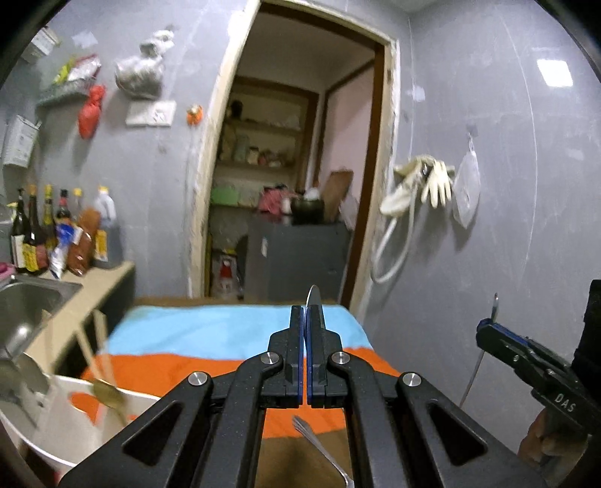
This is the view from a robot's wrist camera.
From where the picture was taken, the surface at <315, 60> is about 59.2 inches away.
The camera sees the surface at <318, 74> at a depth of 67.5 inches.
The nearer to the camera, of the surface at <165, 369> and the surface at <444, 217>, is the surface at <165, 369>.
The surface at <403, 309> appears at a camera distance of 36.2 inches.
